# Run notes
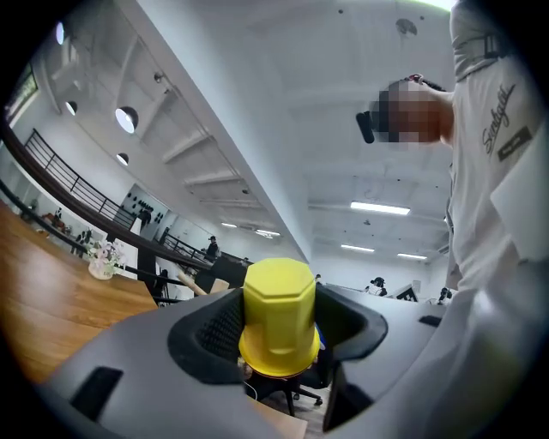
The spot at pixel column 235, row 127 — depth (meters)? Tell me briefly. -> I'd say 1.2 m.
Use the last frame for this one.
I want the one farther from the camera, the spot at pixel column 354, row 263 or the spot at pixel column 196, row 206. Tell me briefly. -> The spot at pixel column 196, row 206 lies farther out.
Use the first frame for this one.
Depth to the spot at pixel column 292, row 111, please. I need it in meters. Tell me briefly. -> About 1.9 m.
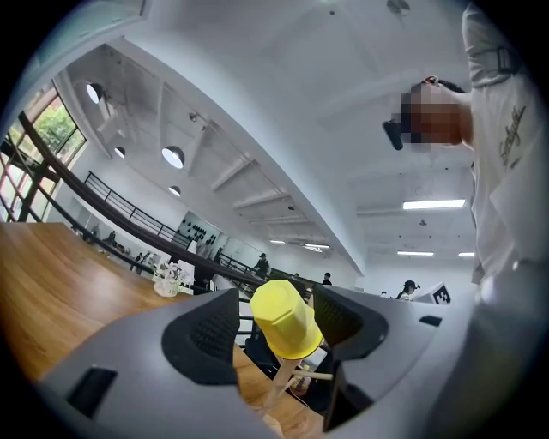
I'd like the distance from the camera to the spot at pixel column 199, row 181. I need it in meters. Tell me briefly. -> I'd say 5.6 m.
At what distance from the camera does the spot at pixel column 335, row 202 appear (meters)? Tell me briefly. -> About 2.5 m from the camera.
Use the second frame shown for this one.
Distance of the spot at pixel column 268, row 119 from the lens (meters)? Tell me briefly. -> 1.3 m from the camera.
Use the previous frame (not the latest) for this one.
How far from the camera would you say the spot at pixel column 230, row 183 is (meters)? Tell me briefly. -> It's about 4.5 m away.
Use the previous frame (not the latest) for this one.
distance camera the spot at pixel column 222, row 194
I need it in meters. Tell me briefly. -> Close to 5.3 m.
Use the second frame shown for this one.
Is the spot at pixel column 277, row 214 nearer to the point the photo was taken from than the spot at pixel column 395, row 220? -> no
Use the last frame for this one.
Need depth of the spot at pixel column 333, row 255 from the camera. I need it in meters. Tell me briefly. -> I'd estimate 6.0 m.
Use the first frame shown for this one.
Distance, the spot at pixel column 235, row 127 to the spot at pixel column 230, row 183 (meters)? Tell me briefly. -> Straight line: 3.6 m.
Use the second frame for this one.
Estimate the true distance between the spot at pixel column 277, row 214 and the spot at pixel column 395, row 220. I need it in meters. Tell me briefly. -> Straight line: 4.5 m.
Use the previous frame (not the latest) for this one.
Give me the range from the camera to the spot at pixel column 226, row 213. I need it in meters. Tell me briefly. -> Maybe 6.7 m.
